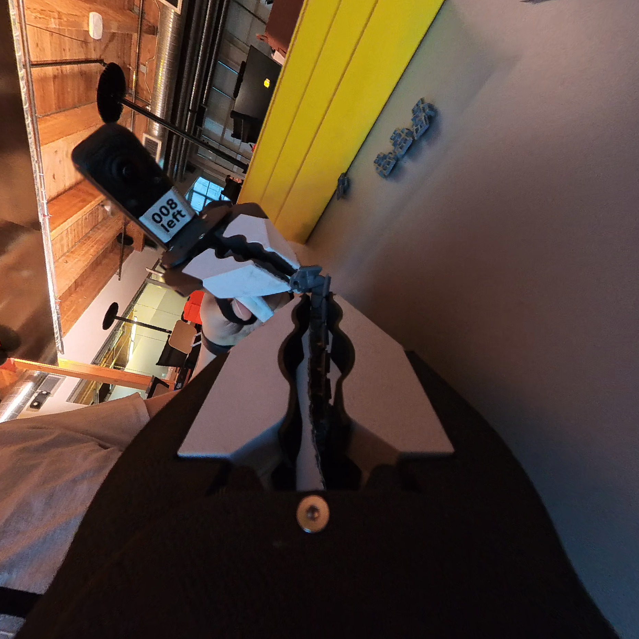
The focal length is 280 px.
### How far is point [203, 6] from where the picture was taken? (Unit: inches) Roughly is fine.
183

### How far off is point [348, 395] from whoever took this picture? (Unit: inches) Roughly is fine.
3

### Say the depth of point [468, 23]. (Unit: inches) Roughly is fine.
7

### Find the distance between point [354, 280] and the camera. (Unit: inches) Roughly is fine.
9

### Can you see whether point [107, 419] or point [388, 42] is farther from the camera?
point [107, 419]

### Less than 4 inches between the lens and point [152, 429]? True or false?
True.

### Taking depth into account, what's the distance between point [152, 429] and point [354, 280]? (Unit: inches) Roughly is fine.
7

